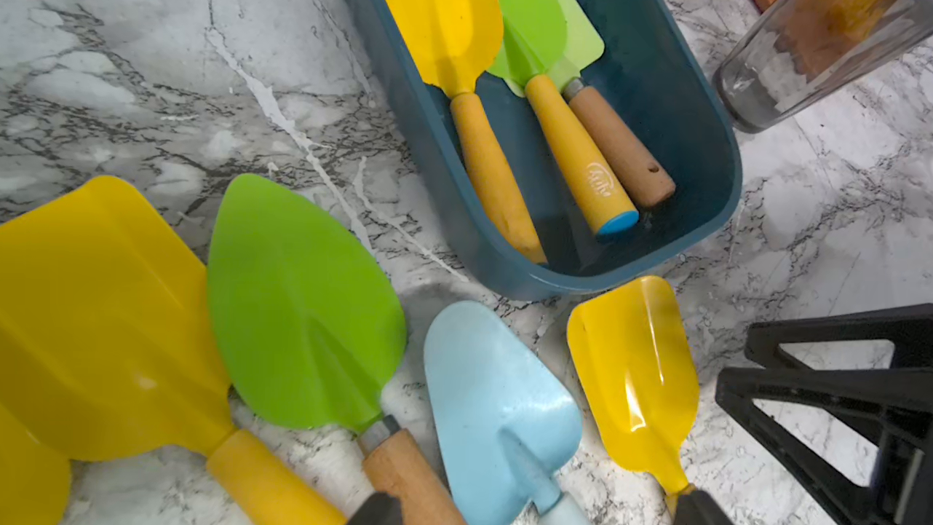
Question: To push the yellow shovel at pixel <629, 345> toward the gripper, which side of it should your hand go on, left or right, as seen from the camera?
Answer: Right

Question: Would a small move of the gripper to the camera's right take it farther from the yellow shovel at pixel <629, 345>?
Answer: No

